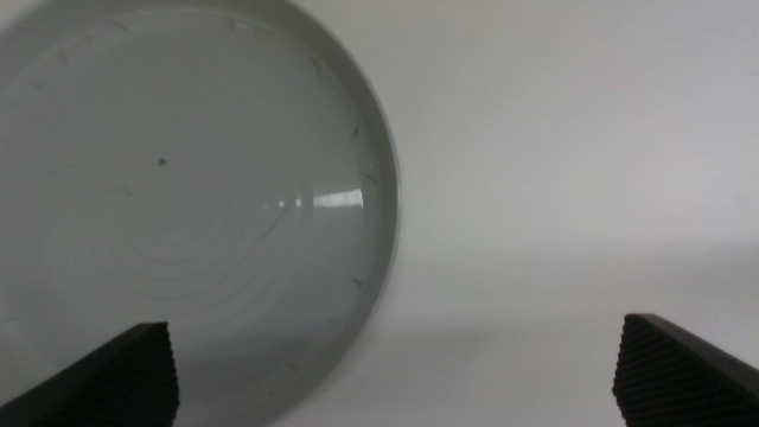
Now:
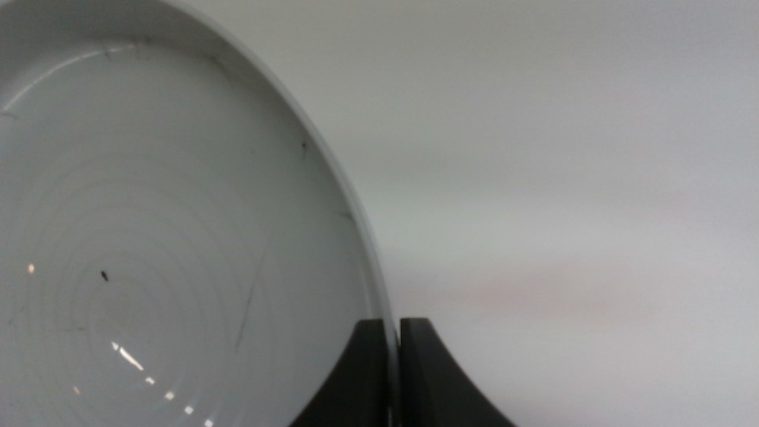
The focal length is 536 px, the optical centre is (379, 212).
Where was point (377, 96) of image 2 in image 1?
out of view
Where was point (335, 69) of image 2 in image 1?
out of view
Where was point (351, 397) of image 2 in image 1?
on the gripper
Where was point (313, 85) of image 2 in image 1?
out of view
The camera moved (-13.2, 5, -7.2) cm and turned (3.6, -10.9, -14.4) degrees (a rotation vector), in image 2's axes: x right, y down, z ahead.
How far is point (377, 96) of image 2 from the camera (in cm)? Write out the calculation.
Same point in image 1: out of view, so can't triangulate
Estimated depth ≈ 32.5 cm
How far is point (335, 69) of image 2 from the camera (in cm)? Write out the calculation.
Same point in image 1: out of view, so can't triangulate
Estimated depth ≈ 33.9 cm
